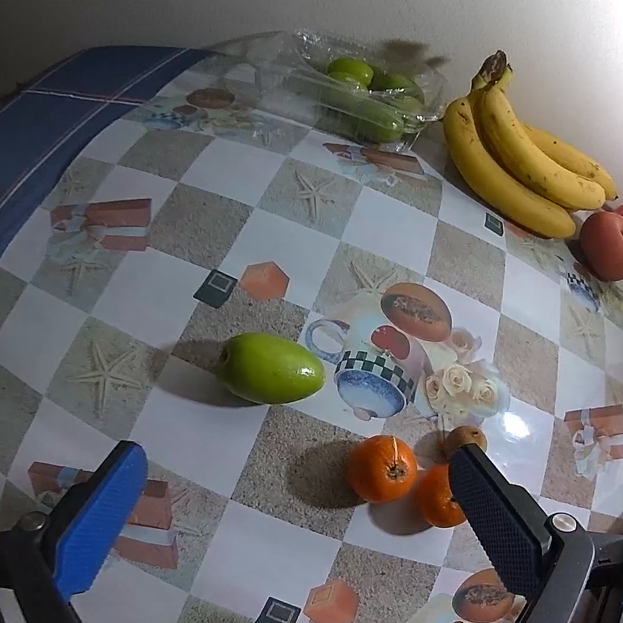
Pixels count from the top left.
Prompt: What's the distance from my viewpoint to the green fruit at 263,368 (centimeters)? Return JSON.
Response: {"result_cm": 17.8}

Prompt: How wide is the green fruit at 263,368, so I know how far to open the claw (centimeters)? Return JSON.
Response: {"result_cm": 3.5}

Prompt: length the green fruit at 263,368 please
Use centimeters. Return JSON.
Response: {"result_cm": 5.5}

